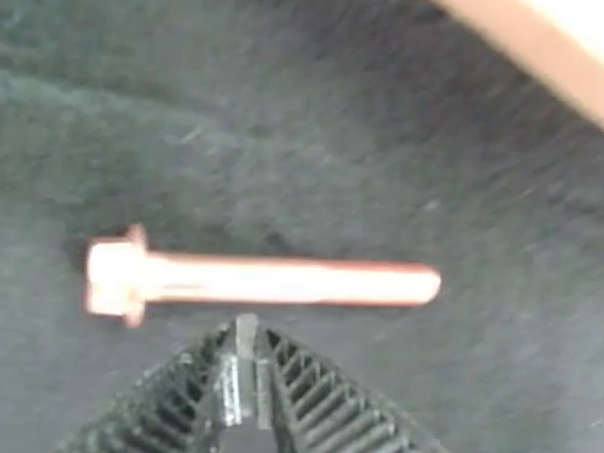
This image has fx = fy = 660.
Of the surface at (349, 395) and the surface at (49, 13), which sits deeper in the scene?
the surface at (49, 13)
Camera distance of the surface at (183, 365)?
about 11.4cm
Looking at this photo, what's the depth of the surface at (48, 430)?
about 14.9cm
